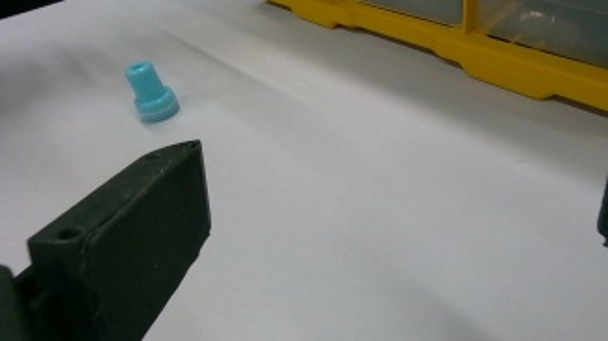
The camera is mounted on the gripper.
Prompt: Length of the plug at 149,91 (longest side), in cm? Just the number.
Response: 4

